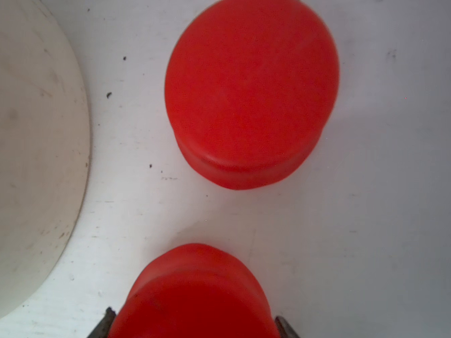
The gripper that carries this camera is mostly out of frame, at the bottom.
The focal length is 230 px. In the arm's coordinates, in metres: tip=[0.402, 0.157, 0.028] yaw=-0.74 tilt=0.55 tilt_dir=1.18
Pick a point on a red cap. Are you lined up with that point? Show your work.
Red cap: pixel (252, 72)
Going straight down, the gripper lands at: (204, 309)
Offset right in the image: about 0.023 m
Offset up in the image: about 0.093 m
Image right, in the arm's axes = (cos(yaw), sin(yaw)) = (cos(-0.74), sin(-0.74)) = (0.738, -0.674)
Image up, in the arm's axes = (-sin(yaw), cos(yaw)) = (0.674, 0.738)
Move = offset right * image right + offset up * image up = 0.023 * (0.738, -0.674) + 0.093 * (0.674, 0.738) = (0.080, 0.053) m
Goal = tip + move = (0.402, 0.157) + (0.080, 0.053) = (0.482, 0.210) m
Distance to move = sqrt(0.080^2 + 0.053^2) = 0.096 m
Lined up (within 0.02 m)? 0.096 >= 0.02, so no
